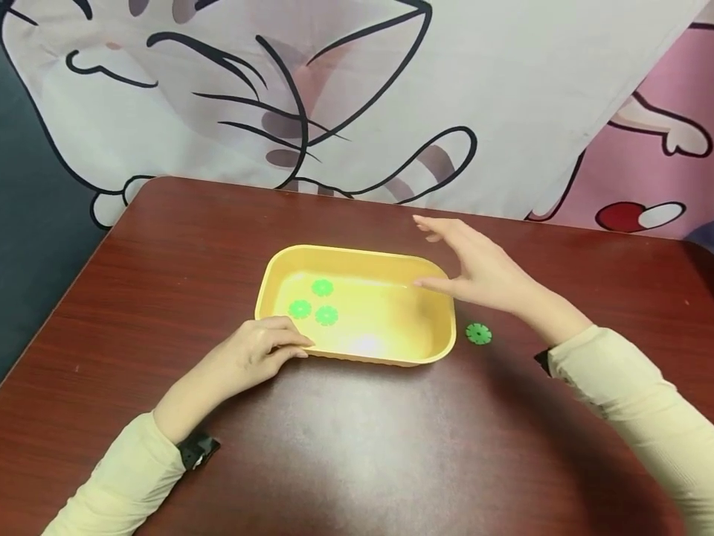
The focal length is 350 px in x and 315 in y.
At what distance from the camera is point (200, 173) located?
60.8 cm

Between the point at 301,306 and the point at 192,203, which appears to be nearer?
the point at 301,306

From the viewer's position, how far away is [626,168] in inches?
21.64

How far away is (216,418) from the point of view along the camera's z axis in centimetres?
40.3

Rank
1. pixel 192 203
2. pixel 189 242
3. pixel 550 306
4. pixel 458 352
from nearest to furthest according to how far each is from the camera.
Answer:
pixel 550 306
pixel 458 352
pixel 189 242
pixel 192 203

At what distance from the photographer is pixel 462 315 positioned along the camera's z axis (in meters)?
0.529

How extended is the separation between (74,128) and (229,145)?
0.225 metres

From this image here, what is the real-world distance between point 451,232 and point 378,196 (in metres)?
0.267

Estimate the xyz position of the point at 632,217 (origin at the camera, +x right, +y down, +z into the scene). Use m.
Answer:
(0.451, -0.092, 0.628)

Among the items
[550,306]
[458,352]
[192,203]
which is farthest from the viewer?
[192,203]

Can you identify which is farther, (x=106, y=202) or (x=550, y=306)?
(x=106, y=202)

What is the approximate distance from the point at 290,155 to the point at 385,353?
1.230 ft

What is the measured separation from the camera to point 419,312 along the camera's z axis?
506 millimetres

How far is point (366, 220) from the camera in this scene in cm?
62.1

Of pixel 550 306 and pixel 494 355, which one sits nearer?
pixel 550 306

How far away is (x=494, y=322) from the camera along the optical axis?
51.8 cm

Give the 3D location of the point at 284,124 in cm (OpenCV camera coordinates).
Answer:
(-10.9, -24.0, 51.5)

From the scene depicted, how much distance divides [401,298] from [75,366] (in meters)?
0.446

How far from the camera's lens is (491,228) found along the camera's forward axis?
64.7 centimetres

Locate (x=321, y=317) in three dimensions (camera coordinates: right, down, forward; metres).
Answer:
(-0.051, 0.078, 0.486)

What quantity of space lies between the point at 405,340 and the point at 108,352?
0.397 metres

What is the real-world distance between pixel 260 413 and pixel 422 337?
0.774ft

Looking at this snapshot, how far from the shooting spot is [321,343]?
462mm
